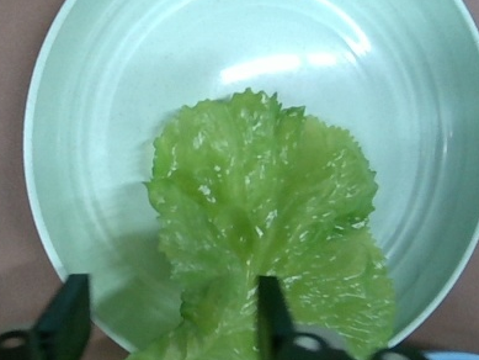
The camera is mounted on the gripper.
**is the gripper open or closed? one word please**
open

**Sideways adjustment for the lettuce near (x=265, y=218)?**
3.4 cm to the right.

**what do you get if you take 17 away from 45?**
45 minus 17 is 28.

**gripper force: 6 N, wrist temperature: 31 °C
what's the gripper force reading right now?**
6 N

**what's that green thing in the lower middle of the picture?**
a lettuce leaf

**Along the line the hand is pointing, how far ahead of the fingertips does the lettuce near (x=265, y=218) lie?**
2.0 cm.

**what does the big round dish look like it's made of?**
it looks like smooth, shiny plastic or glazed ceramic.

